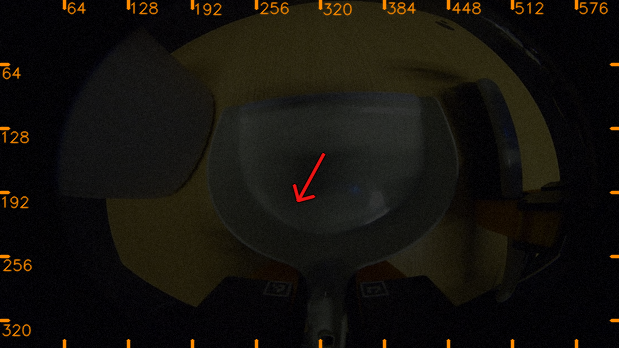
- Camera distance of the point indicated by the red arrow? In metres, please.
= 0.136
